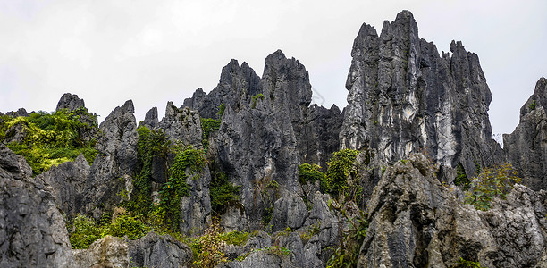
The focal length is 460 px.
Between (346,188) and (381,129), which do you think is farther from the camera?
(381,129)

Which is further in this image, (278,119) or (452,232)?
(278,119)

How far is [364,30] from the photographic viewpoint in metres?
58.0

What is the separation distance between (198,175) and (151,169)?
9.21 feet

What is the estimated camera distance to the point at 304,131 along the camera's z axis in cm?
5572

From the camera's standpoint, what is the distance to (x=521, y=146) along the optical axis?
132 ft

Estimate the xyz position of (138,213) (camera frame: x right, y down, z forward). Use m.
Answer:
(-7.38, 4.34, 25.33)

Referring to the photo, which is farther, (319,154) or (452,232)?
(319,154)

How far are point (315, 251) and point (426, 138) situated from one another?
3547 cm

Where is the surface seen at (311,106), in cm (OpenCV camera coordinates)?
(472, -339, 5738)

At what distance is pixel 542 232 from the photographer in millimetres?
7531

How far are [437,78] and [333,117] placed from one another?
1329 centimetres

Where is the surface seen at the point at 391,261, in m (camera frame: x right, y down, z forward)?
(1.69, 1.82, 6.60)

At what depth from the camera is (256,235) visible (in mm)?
20375

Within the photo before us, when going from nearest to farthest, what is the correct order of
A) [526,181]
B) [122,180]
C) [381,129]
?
[122,180]
[526,181]
[381,129]

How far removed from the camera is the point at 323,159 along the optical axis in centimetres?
5456

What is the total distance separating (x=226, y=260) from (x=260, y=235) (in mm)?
5355

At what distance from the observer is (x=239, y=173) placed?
107 feet

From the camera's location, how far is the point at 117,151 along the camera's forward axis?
26797 mm

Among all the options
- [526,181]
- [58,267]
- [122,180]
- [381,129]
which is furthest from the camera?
[381,129]

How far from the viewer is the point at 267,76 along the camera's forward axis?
53.8 metres

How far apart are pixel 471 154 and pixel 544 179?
15502mm

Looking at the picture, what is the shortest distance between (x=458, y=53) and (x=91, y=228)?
178 ft
